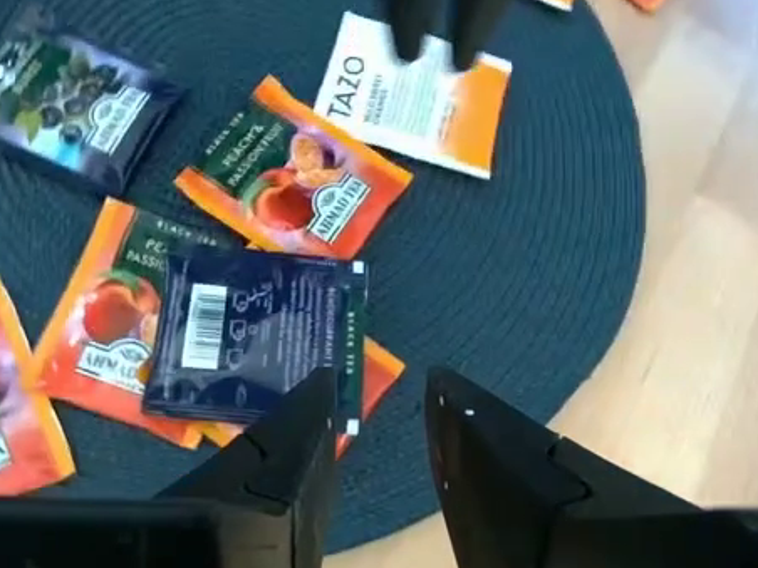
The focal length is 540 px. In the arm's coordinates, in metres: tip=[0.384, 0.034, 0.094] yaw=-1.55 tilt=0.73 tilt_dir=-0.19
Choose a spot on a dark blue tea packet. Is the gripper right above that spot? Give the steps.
Dark blue tea packet: at (252, 332)
Going straight down, the gripper lands at: (294, 443)
Error right in the image ≈ -0.018 m
Error up in the image ≈ 0.039 m
Image right, in the arm's axes = (cos(yaw), sin(yaw)) = (cos(-1.55), sin(-1.55)) = (0.021, -1.000)
Image up, in the arm's axes = (-sin(yaw), cos(yaw)) = (1.000, 0.021)
Move = error right × image right + error up × image up = -0.018 × (0.021, -1.000) + 0.039 × (1.000, 0.021) = (0.039, 0.019) m
New position = tip + move = (0.384, 0.034) + (0.039, 0.019) = (0.423, 0.053) m
Distance to move = √(0.039² + 0.019²) = 0.043 m
Lined up (within 0.02 m)? 0.043 ≥ 0.02, so no
